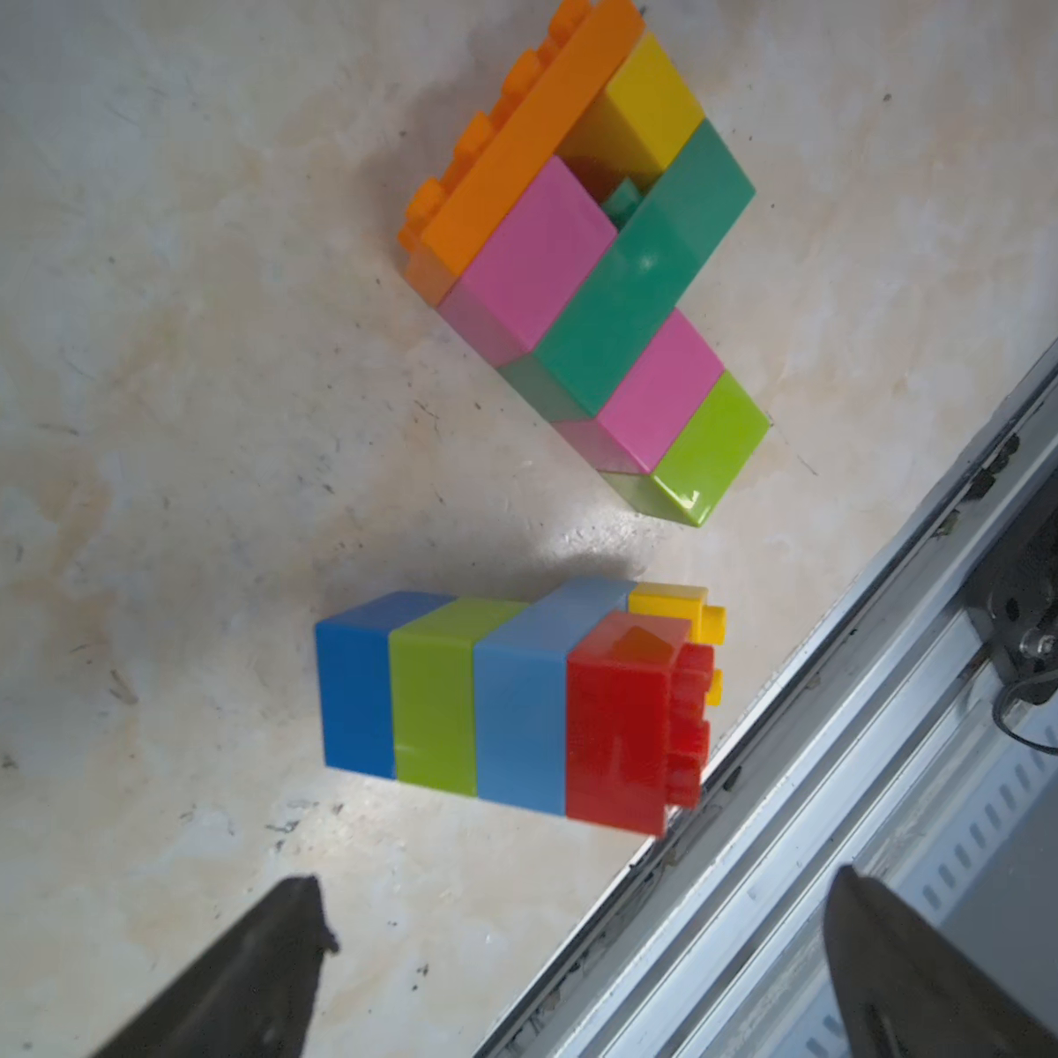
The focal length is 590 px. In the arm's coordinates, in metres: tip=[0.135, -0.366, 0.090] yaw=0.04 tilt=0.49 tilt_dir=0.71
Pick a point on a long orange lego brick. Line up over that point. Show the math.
Long orange lego brick: pixel (555, 78)
Going straight down, the gripper lands at: (522, 824)
Gap right in the image: about 0.014 m
Gap up in the image: about 0.132 m
Image right, in the arm's axes = (cos(yaw), sin(yaw)) = (cos(0.04), sin(0.04)) = (0.999, 0.040)
Image up, in the arm's axes = (-sin(yaw), cos(yaw)) = (-0.040, 0.999)
Move = gap right * image right + gap up * image up = 0.014 * (0.999, 0.040) + 0.132 * (-0.040, 0.999) = (0.009, 0.132) m
Goal = tip + move = (0.135, -0.366) + (0.009, 0.132) = (0.144, -0.234) m
Distance to move = sqrt(0.009^2 + 0.132^2) = 0.132 m
Lined up before moving (within 0.02 m)? 0.132 >= 0.02, so no
